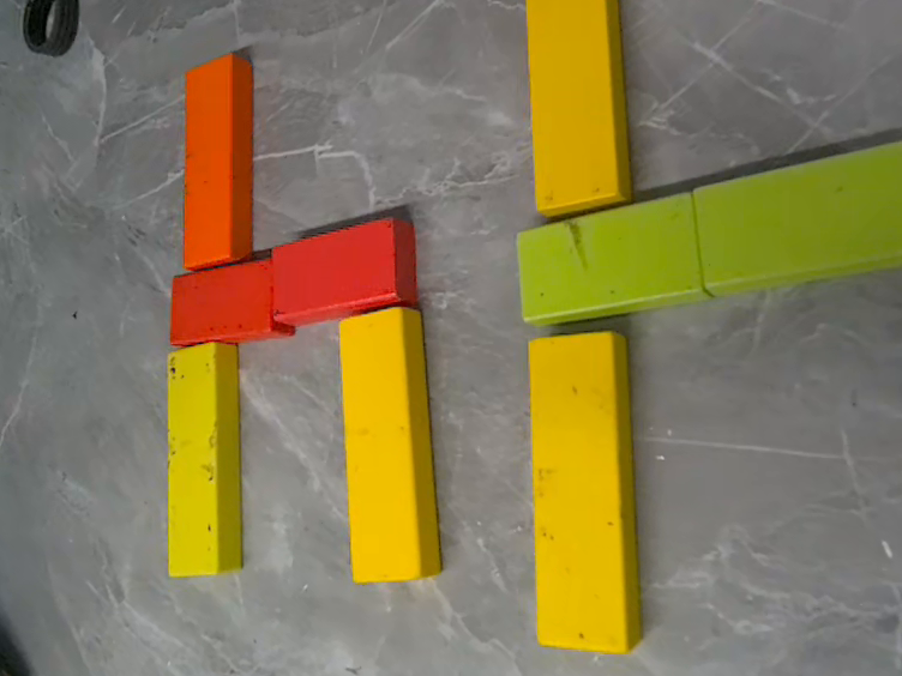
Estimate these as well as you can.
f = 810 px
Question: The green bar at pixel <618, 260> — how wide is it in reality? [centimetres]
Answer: Roughly 3.1 centimetres

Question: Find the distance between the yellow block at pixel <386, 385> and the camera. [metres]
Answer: Roughly 0.293 metres

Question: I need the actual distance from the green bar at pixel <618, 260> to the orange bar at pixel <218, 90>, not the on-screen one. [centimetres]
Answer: Roughly 20.2 centimetres

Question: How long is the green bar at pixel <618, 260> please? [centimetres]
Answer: Roughly 5.7 centimetres

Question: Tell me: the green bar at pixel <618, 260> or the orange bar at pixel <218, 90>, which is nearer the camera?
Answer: The green bar

